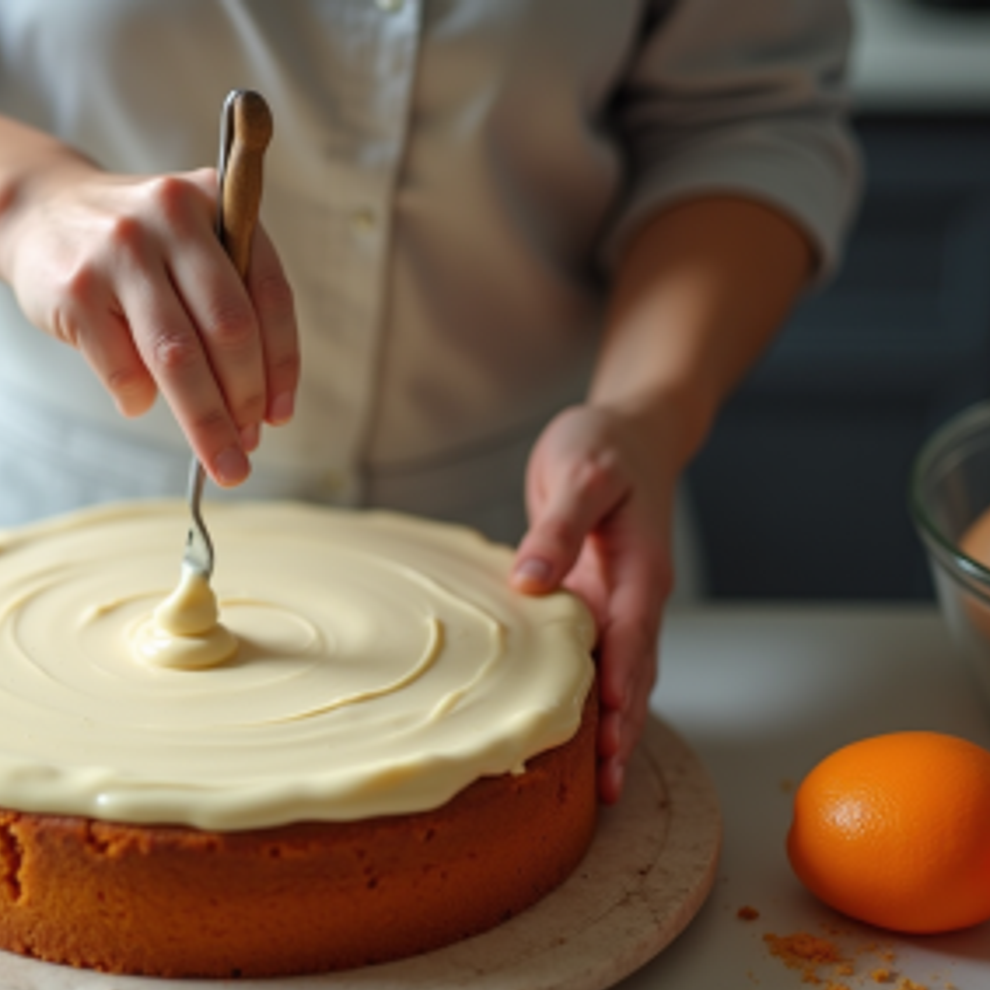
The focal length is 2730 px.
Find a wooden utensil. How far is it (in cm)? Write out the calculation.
Location: (236, 239)
Endpoints: (194, 571), (250, 92)
Size in pixels = √((250 - 194)² + (571 - 92)²) = 482 px
Actual size ≈ 14.8 cm
Depth = focal length · actual size / size in pixels = 2730 · 14.8 / 482 = 83.8 cm
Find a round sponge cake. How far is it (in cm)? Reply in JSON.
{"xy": [225, 764], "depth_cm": 83.3}
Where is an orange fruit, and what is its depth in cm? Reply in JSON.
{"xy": [914, 834], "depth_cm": 83.3}
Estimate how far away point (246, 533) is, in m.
1.00
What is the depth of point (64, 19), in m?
1.04
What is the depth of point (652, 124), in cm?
112.6
